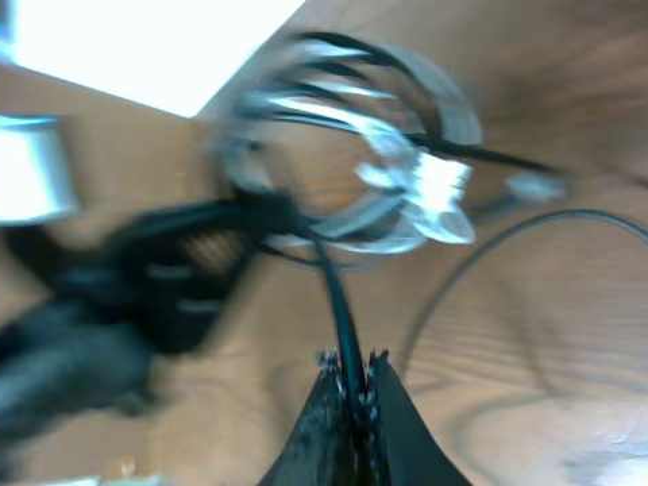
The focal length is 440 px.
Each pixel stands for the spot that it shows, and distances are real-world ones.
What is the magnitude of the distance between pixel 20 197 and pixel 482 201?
295 mm

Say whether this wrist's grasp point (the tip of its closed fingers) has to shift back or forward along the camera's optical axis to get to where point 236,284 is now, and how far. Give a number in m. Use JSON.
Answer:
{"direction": "forward", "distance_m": 0.119}

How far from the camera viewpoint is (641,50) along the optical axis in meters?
0.257

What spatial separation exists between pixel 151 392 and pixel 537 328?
0.241 m

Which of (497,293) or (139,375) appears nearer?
(139,375)

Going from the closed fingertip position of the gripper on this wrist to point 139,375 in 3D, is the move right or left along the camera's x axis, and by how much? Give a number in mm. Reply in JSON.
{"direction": "left", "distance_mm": 80}

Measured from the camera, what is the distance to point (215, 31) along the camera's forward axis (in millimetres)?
753

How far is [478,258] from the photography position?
1.107 ft

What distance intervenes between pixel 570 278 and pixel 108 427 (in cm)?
94.0

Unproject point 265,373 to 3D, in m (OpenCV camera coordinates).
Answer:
(-0.078, 0.176, 0.595)

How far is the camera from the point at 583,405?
259 millimetres

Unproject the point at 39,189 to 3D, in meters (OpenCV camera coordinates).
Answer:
(-0.113, -0.021, 0.179)

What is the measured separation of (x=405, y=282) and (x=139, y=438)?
806 mm

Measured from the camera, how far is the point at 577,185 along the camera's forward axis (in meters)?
0.280

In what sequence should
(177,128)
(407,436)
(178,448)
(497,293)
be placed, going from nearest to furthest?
(407,436) < (497,293) < (178,448) < (177,128)

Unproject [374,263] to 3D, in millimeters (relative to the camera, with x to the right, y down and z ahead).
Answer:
(52, 21, 439)

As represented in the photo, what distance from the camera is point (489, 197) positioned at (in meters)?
0.336

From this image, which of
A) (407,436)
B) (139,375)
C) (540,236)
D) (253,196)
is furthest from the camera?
(540,236)

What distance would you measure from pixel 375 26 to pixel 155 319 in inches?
16.82

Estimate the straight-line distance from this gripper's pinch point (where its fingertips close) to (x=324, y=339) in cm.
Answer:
40.6

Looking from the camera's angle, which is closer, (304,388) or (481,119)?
(481,119)

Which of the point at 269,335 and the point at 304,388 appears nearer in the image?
the point at 304,388

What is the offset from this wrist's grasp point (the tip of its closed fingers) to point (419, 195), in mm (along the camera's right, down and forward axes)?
(40, -57, 106)

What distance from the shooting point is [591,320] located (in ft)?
0.858

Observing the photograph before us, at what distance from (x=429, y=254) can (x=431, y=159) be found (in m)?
0.197

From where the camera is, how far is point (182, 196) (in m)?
1.027

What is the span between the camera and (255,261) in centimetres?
21.7
